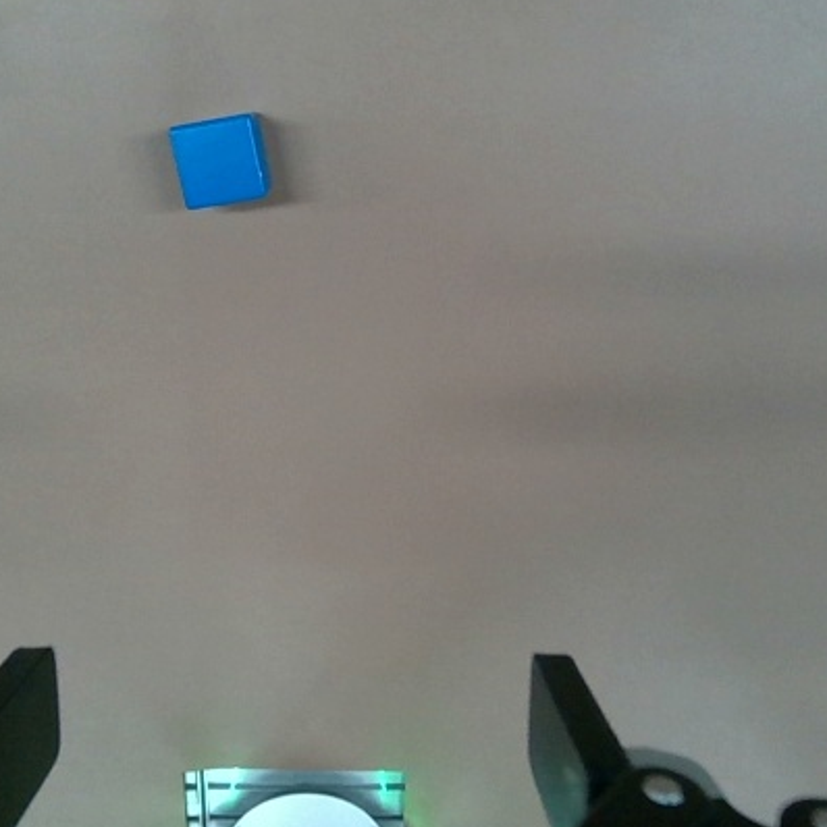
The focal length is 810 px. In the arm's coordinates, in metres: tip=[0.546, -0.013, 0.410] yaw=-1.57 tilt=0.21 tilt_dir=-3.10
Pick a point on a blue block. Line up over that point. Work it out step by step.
Blue block: pixel (219, 152)
Going straight down, the gripper lands at: (327, 274)
Offset right in the picture: about -0.062 m
Offset up in the picture: about 0.084 m
Picture right, in the arm's axes = (cos(yaw), sin(yaw)) = (cos(-1.57), sin(-1.57)) = (0.001, -1.000)
Picture up, in the arm's axes = (-sin(yaw), cos(yaw)) = (1.000, 0.001)
Move = offset right * picture right + offset up * picture up = -0.062 * (0.001, -1.000) + 0.084 * (1.000, 0.001) = (0.084, 0.062) m
Goal = tip + move = (0.546, -0.013) + (0.084, 0.062) = (0.630, 0.049) m
Length of the move = sqrt(0.084^2 + 0.062^2) = 0.104 m
Lined up to begin with (within 0.02 m)? 0.104 >= 0.02, so no
